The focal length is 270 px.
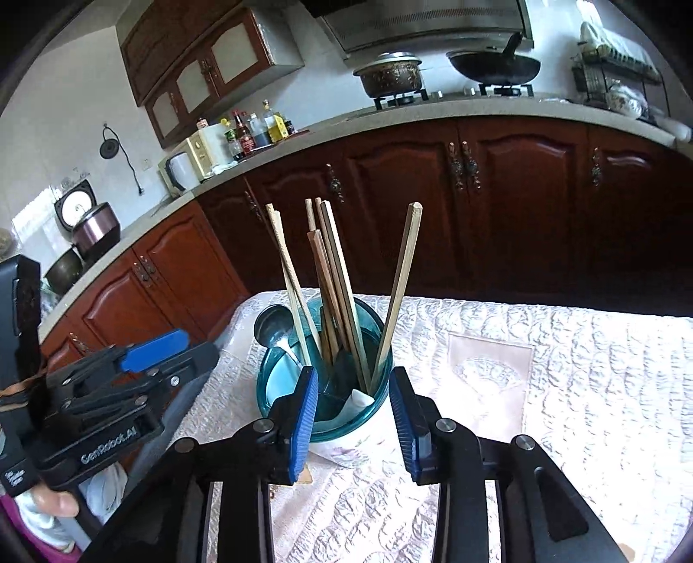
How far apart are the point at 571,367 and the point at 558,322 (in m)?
0.05

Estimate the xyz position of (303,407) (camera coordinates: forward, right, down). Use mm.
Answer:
(95, -17, 37)

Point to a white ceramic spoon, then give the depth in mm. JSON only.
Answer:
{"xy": [361, 397], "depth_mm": 155}

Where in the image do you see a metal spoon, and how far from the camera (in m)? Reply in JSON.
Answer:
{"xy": [269, 325], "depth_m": 0.227}

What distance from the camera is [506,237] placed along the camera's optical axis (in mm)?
723

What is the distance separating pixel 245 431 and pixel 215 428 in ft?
1.06

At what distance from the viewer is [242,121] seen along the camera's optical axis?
1.04 meters

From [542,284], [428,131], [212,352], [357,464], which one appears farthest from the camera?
[542,284]

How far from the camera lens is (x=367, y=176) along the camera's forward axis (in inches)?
30.47

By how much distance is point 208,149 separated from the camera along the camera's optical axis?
3.590 feet

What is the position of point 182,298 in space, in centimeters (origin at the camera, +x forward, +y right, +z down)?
(110.4, -79.6, -4.9)

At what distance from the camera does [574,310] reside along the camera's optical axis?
22.8 cm

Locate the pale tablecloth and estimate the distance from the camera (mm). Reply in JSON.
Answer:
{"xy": [563, 368], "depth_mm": 216}

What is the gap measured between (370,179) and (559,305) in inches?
32.56

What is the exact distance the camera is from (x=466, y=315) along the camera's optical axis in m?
0.29

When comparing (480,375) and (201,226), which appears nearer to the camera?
(480,375)

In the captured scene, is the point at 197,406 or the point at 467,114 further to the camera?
the point at 467,114

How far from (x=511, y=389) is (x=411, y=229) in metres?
0.22

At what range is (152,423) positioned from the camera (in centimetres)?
8.8

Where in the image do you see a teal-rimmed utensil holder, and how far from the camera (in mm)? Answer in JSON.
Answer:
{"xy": [357, 441], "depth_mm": 181}

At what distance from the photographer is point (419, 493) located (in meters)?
0.20
